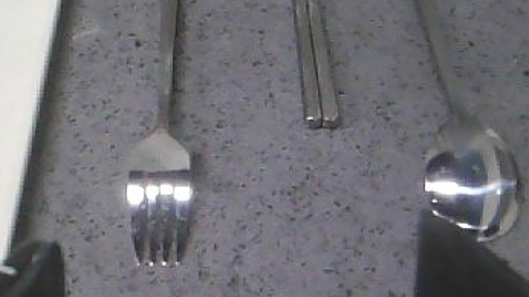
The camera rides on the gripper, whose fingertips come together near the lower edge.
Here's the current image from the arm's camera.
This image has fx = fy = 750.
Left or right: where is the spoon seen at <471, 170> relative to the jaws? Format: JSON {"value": "right"}
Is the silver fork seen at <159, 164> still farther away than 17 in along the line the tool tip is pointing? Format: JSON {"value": false}
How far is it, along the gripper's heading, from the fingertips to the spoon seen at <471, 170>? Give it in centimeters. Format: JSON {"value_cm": 17.2}
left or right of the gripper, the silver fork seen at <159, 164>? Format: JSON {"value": "left"}
